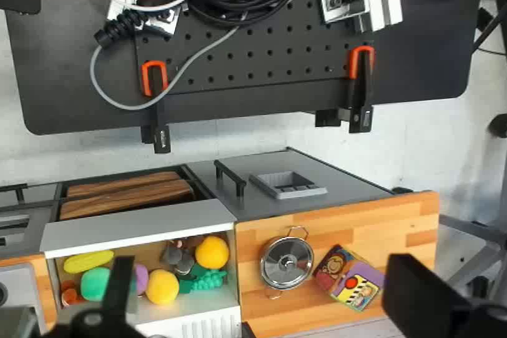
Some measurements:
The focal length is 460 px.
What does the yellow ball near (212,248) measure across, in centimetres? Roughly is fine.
I'd put it at 6 centimetres.
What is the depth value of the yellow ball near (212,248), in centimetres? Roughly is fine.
The yellow ball near (212,248) sits about 84 centimetres away.
